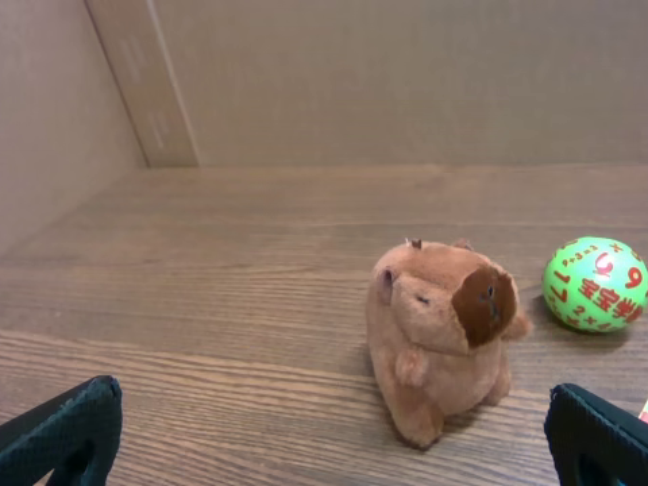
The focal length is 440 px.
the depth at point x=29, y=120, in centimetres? It's about 55.7 centimetres away.
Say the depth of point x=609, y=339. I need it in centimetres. 29.8 centimetres from the camera.
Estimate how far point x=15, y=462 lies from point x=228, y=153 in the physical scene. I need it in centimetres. Close to 63.7 centimetres.
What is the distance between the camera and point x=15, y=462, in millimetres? Roughly 66 millimetres from the viewpoint.
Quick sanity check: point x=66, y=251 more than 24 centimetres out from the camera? Yep.
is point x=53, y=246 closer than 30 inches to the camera Yep.
